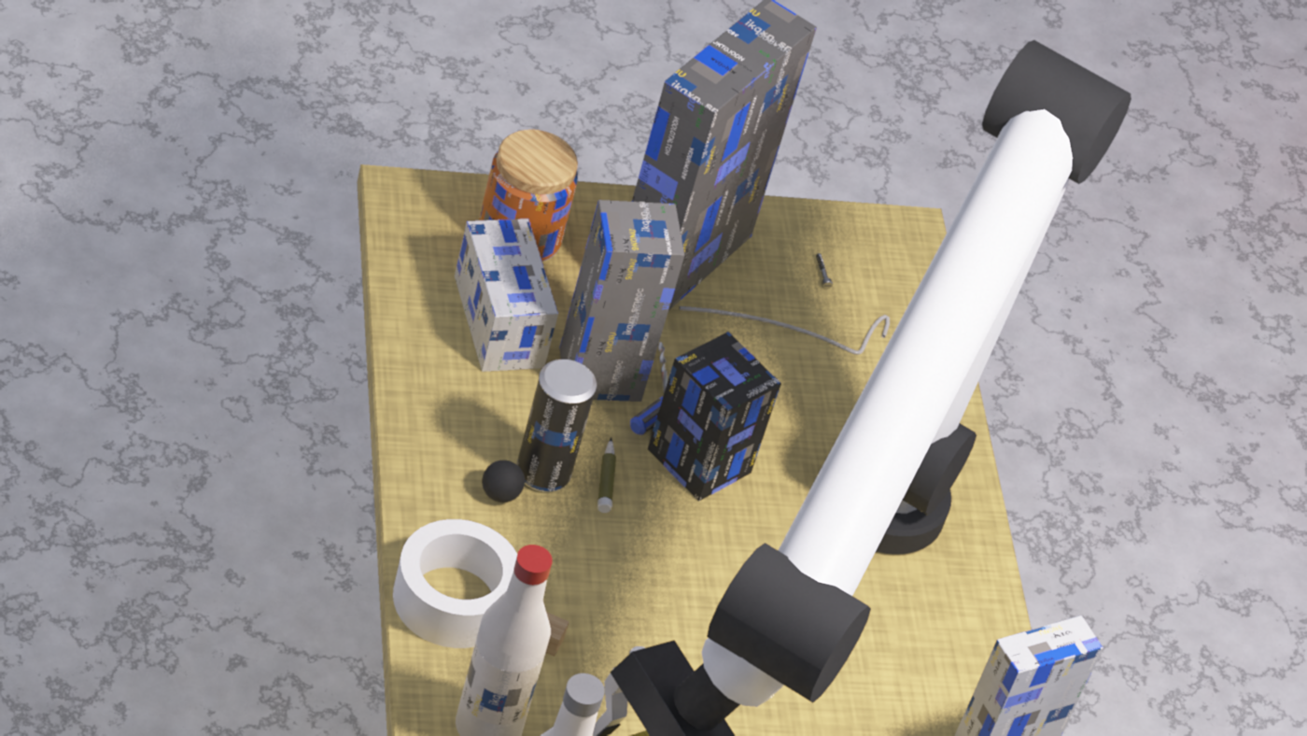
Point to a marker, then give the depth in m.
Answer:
[607, 479], 3.223 m

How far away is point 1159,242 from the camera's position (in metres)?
4.586

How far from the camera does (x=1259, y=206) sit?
467.5 centimetres

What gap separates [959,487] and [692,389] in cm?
31.2

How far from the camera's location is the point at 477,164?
4.424m

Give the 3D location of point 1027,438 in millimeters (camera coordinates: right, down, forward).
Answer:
(467, 88, 4288)

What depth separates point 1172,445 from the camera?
4331 millimetres

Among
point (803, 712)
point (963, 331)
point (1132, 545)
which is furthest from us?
point (1132, 545)

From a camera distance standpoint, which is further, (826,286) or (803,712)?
(826,286)

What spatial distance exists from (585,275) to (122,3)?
146.1cm

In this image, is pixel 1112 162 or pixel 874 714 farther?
pixel 1112 162

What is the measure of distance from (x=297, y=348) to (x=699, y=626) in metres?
1.138

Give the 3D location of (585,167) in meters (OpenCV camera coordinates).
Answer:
(-0.088, -0.260, 4.461)

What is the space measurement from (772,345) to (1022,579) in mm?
839

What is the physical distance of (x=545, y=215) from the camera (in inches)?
132.21

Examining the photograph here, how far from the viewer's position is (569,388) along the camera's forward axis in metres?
3.126

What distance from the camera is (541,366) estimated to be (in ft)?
10.886

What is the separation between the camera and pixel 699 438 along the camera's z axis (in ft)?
10.507
